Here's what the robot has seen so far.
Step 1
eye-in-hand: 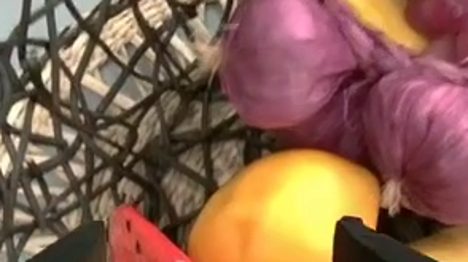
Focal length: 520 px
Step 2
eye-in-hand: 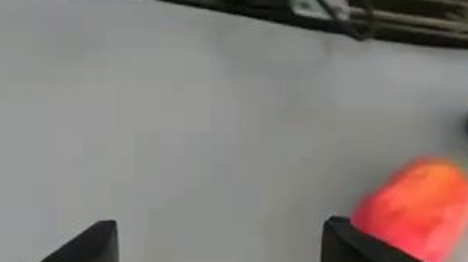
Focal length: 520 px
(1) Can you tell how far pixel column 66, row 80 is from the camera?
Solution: Around 40.5 cm
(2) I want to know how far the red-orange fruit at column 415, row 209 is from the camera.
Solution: Around 32.2 cm
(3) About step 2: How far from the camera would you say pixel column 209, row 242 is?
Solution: Around 33.7 cm
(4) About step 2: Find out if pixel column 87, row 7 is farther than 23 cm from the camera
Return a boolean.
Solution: True
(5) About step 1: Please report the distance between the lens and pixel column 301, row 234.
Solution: Around 17.0 cm
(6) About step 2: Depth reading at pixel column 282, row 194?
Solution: Around 37.3 cm
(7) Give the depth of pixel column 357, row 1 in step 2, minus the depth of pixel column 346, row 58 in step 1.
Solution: 33.4 cm
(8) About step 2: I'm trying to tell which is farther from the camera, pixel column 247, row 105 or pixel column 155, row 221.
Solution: Pixel column 247, row 105
